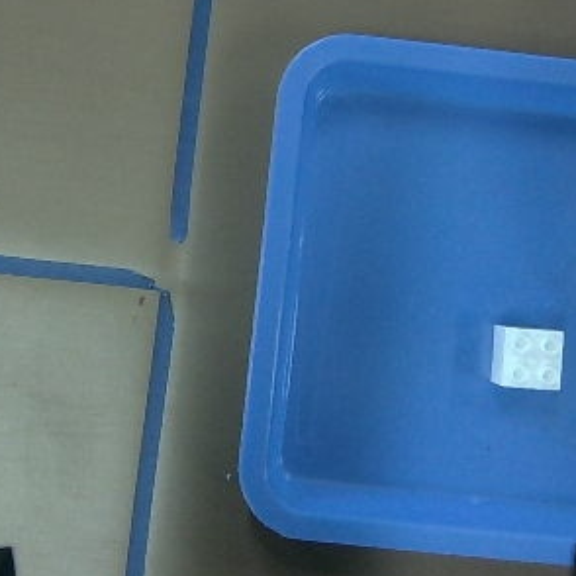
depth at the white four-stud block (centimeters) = 48
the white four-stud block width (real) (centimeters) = 3
